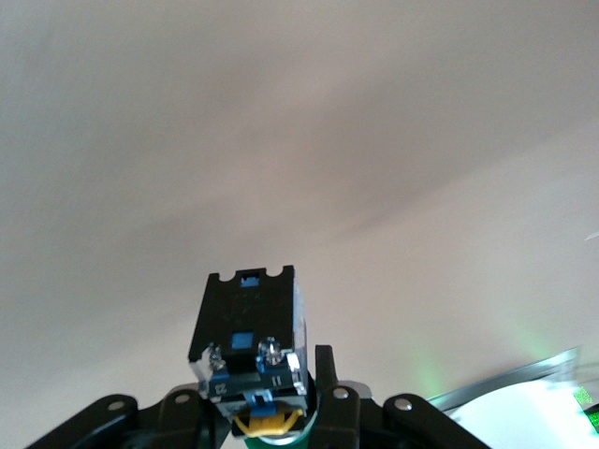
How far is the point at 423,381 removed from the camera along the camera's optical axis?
1.332 ft

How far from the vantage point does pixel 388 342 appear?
1.109 ft

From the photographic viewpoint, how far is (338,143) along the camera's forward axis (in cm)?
19.4

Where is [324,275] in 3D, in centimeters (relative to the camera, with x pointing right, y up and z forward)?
(1.6, -3.4, 26.2)

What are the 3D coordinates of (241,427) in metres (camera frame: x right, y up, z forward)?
(-0.019, -0.062, 0.113)

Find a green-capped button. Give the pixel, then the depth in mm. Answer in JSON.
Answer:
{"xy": [245, 327], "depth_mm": 104}

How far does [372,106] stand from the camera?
7.24 inches

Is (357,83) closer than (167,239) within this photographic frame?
Yes

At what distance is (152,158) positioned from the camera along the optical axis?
0.598 ft

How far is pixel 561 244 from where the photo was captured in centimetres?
28.5

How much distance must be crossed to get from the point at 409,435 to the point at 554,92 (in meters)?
0.196

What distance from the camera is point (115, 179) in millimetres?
186

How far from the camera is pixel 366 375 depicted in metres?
0.373

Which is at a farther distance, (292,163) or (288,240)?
(288,240)

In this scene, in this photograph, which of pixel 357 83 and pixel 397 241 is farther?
pixel 397 241

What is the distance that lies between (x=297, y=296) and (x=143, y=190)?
0.383 ft

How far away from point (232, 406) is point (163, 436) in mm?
24

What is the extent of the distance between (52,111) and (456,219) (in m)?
0.237
